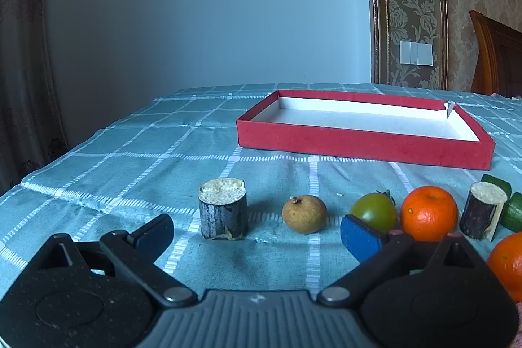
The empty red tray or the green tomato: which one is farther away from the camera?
the empty red tray
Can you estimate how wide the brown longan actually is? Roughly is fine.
about 0.03 m
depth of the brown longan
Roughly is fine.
about 0.17 m
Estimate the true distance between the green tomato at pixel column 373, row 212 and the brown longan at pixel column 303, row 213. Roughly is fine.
about 0.05 m
